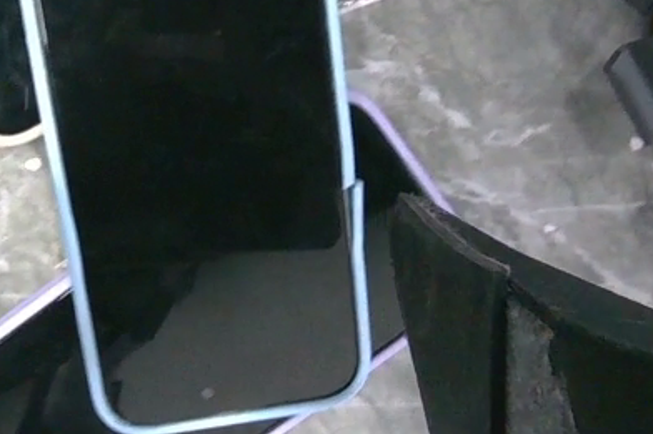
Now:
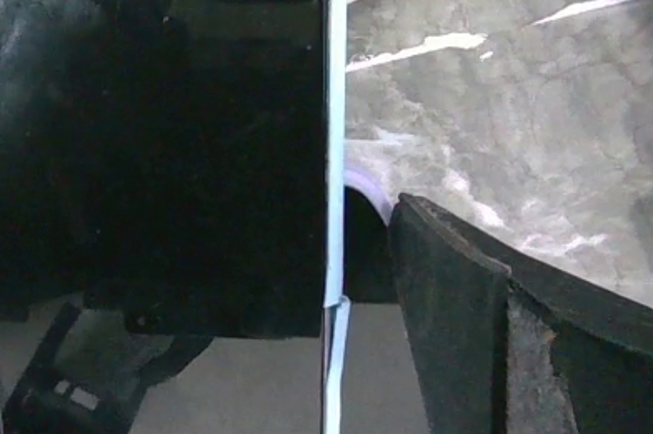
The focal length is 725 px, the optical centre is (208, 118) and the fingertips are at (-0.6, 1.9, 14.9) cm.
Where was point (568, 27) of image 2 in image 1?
out of view
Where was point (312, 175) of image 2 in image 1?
[322, 87]
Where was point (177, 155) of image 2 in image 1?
[220, 85]
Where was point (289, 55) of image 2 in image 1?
out of view
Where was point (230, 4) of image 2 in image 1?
out of view
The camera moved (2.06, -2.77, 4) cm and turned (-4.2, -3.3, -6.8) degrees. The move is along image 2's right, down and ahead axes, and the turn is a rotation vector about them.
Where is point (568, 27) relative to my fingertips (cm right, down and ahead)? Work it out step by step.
Same point in image 1: out of view, so can't triangulate
Estimated depth ~ 15.4 cm
Right of the camera = (x - centre x) * depth / focal length = (568 - 208) * 15.4 / 725 = 7.6 cm
Down from the camera = (y - centre y) * depth / focal length = (27 - 118) * 15.4 / 725 = -1.9 cm
Offset = (right, down, depth) - fingertips = (7.6, -1.9, 15.4) - (-0.6, 1.9, 14.9) = (8.2, -3.8, 0.5) cm
Between the fingers? no
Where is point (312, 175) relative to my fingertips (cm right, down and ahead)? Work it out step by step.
Same point in image 1: (322, 87)
Lens distortion: small
With the camera's turn undone = (322, 87) rotated by (4.2, 3.3, 6.8) degrees = (372, 49)
Disparity in y = 49 - 175 = -126 px
Pixels from centre = 49 - 118 = -69 px
Depth = (focal length * move down - pixels from centre * move ahead) / disparity = (725 * (-2.77) - (-69) * 4) / (-126) = (-2008.25 - (-276)) / (-126) = -1732.25 / (-126) = 13.7 cm
Right of the camera = (x - centre x) * depth / focal length = (312 - 208) * 13.7 / 725 = 2.0 cm
Down from the camera = (y - centre y) * depth / focal length = (175 - 118) * 13.7 / 725 = 1.1 cm
Offset = (right, down, depth) - fingertips = (2.0, 1.1, 13.7) - (-0.6, 1.9, 14.9) = (2.6, -0.8, -1.2) cm
Between the fingers? maybe
